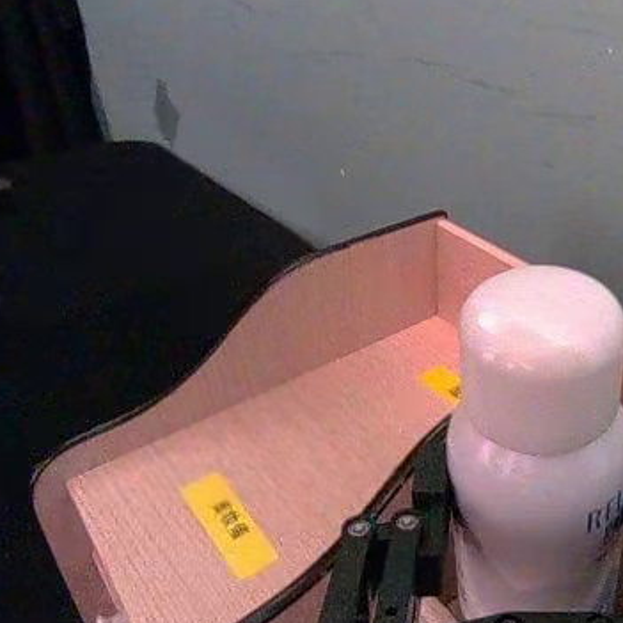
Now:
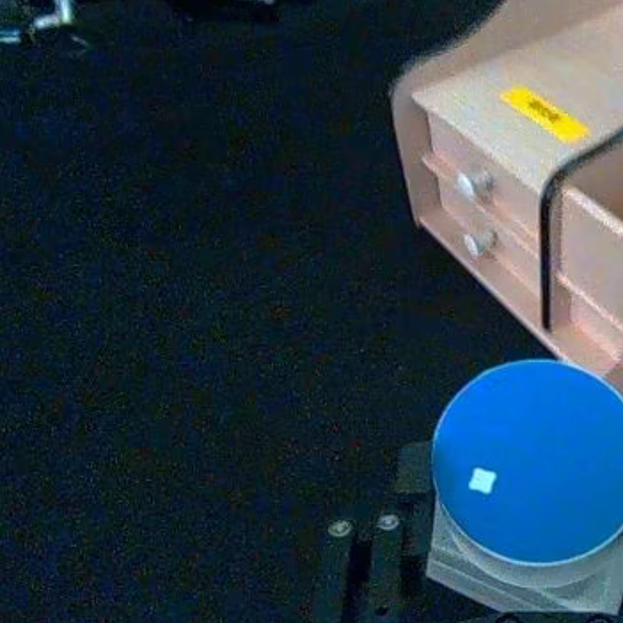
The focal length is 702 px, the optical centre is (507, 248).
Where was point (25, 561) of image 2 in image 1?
out of view
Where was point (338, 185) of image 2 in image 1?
[12, 560]
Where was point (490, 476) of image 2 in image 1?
out of view
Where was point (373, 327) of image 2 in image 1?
out of view
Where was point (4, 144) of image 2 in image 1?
out of view
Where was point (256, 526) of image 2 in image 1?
out of view
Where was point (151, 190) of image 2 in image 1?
out of view
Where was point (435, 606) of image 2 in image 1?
out of view
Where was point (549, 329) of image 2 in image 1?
out of view
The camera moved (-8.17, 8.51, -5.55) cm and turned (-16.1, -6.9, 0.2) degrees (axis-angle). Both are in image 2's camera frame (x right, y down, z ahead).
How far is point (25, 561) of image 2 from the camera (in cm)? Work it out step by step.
Match in image 1: out of view, so can't triangulate
Depth by eye ≈ 26.6 cm
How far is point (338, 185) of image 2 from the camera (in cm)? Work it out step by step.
Match in image 1: (12, 560)
Lens distortion: small
Without the rotation = (12, 560) rotated by (16.1, 6.9, -0.2) degrees = (160, 333)
Parallax in x = 160 − 338 = -178 px
Pixels from centre = 160 − 507 = -347 px
Depth = (focal length × move right − pixels from centre × move ahead) ÷ parallax = (702 × (-8.17) − (-347) × (-5.55)) ÷ (-178) = (-5735.34 − 1925.85) ÷ (-178) = -7661.19 ÷ (-178) = 43.0 cm
